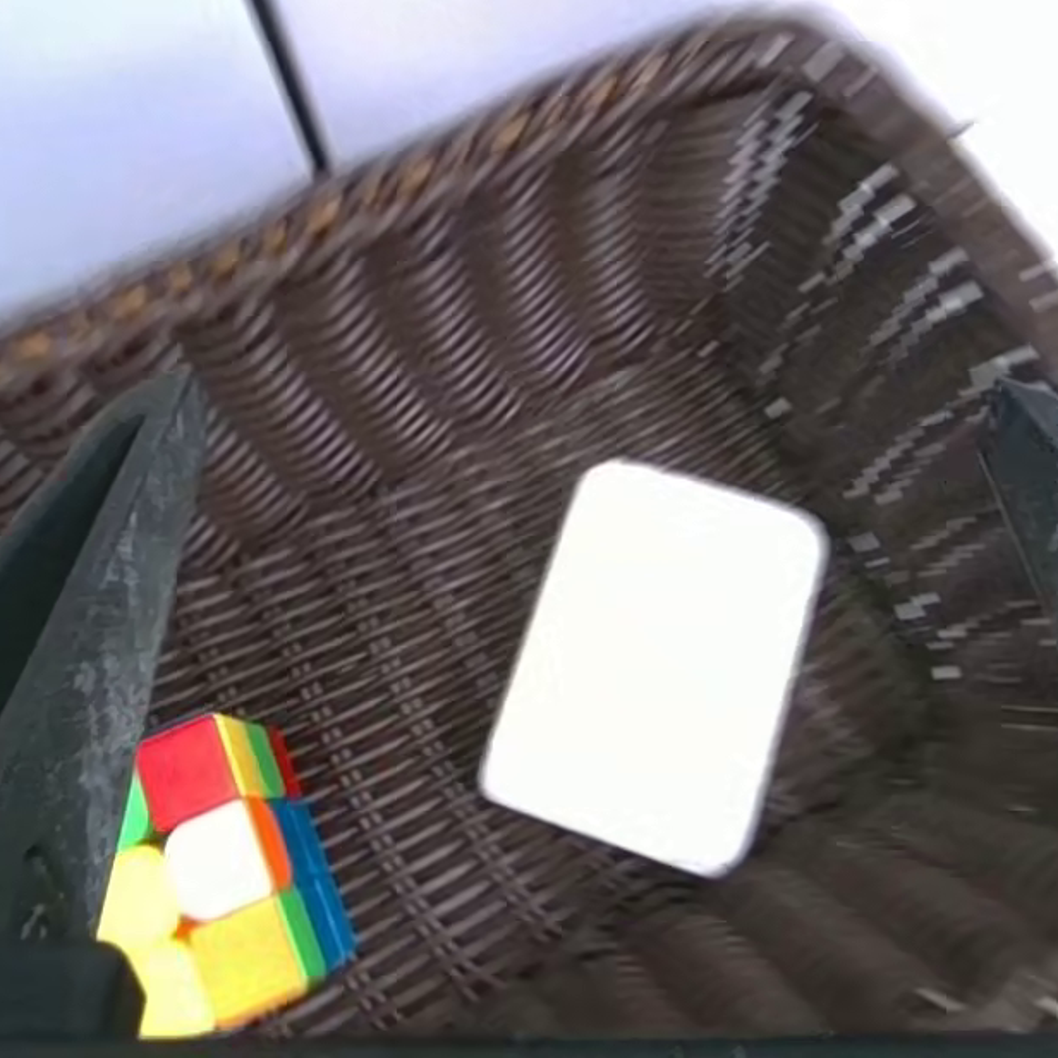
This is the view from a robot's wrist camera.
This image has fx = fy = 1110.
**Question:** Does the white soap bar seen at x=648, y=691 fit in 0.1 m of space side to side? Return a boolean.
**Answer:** true

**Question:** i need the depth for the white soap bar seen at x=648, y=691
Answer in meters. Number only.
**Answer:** 0.248

